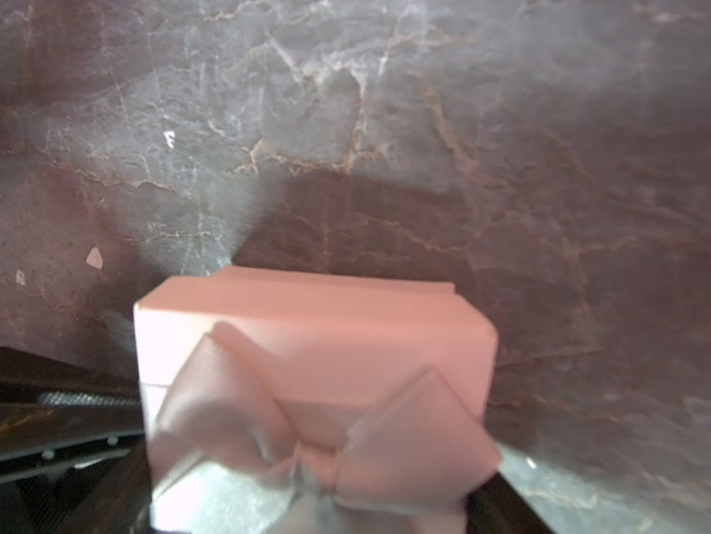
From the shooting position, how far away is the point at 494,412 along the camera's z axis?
116 mm

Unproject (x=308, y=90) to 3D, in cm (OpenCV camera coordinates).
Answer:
(-1.5, -4.9, 10.5)

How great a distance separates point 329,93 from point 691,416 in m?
0.120

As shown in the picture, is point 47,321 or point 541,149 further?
point 47,321

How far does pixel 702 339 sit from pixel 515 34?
0.266ft

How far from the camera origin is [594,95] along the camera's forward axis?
0.312 ft

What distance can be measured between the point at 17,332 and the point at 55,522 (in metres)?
0.092

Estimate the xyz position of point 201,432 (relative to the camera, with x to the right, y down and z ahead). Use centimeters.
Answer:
(-3.1, 3.1, 7.1)

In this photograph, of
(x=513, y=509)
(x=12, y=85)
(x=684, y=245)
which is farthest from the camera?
(x=12, y=85)

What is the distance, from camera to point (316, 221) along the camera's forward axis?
0.114 meters

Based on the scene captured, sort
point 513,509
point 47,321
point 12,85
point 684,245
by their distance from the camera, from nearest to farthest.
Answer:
point 513,509
point 684,245
point 12,85
point 47,321

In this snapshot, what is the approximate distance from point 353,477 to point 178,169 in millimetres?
103

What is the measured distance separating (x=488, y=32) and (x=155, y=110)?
4.12 inches

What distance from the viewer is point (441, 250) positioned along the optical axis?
0.357 ft

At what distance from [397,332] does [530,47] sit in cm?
7.4

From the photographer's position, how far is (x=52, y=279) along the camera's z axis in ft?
0.459

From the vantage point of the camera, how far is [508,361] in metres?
0.112

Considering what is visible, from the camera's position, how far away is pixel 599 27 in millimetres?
92

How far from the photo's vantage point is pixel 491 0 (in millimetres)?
94

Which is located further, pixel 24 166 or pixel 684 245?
pixel 24 166

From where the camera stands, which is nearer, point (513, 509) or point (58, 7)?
point (513, 509)

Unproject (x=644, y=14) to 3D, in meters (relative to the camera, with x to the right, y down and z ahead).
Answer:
(0.063, -0.053, 0.090)

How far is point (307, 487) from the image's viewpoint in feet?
0.247
